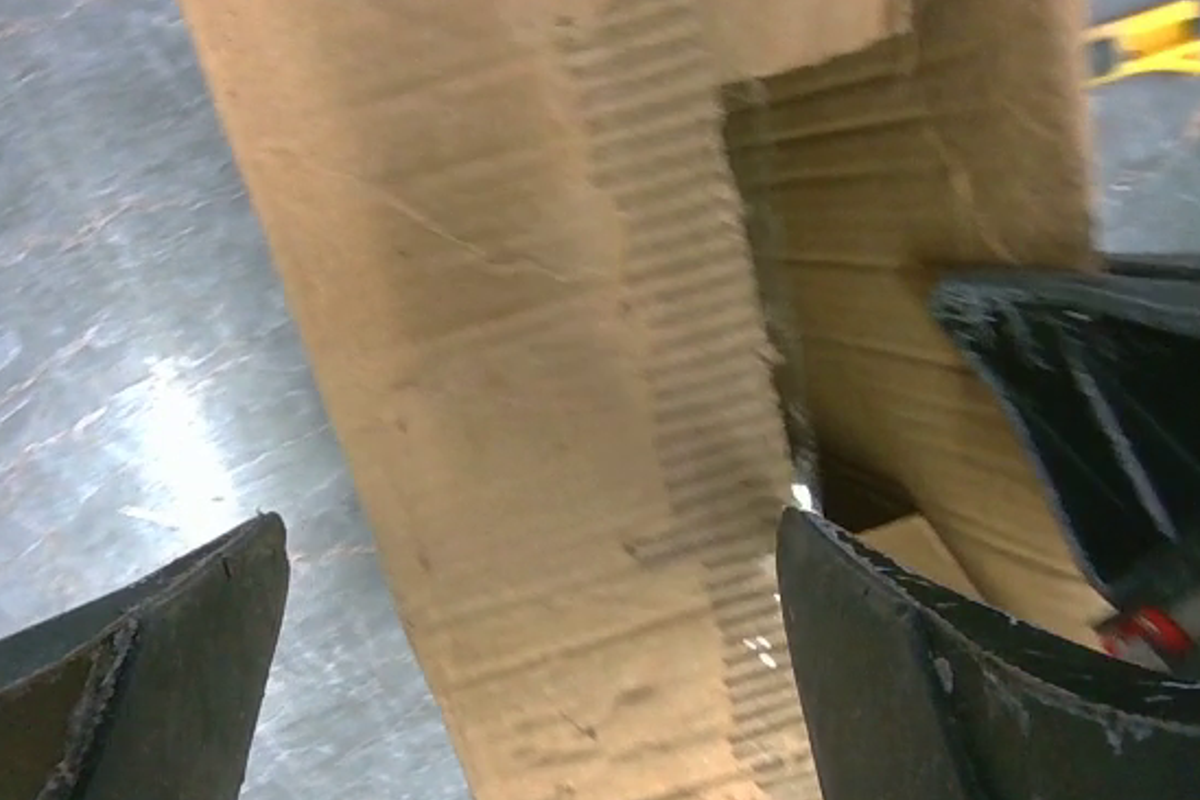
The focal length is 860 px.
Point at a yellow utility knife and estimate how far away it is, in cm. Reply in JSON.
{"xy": [1168, 38], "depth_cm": 36.5}
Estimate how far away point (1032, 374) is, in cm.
18.7
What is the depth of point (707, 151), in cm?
13.8
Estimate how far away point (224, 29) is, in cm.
12.7
